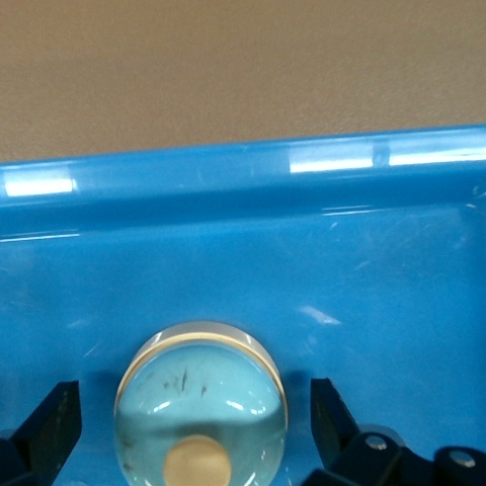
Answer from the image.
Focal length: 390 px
How far to the side of the end effector does the round pale-blue domed bell lie? Answer: right 5mm
